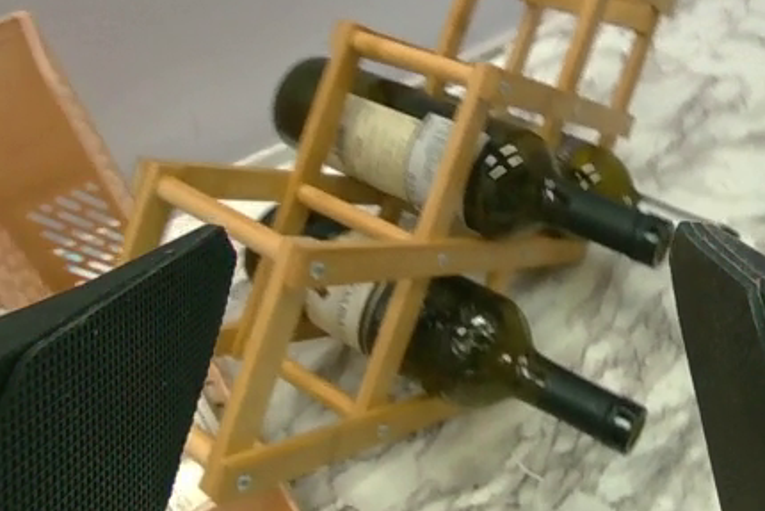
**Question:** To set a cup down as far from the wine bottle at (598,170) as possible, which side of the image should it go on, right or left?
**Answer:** left

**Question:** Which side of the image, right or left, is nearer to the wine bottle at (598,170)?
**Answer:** right

